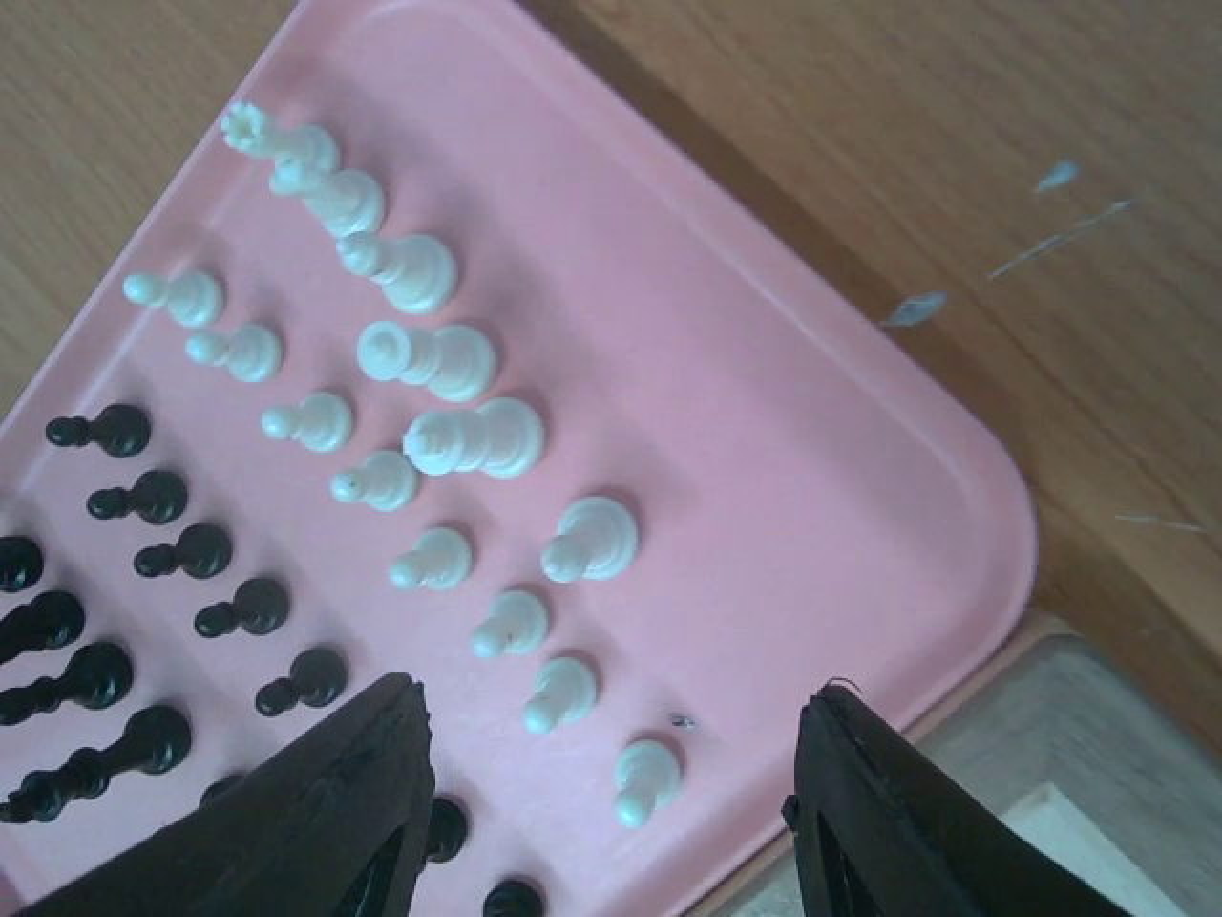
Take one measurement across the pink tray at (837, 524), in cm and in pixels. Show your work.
Real size ≈ 22.1 cm
Edge pixels: (94, 297), (733, 866)
Size in pixels = √((733 − 94)² + (866 − 297)²) = 856 px
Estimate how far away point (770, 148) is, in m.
0.170
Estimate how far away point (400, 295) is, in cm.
18.2
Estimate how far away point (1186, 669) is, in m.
0.152
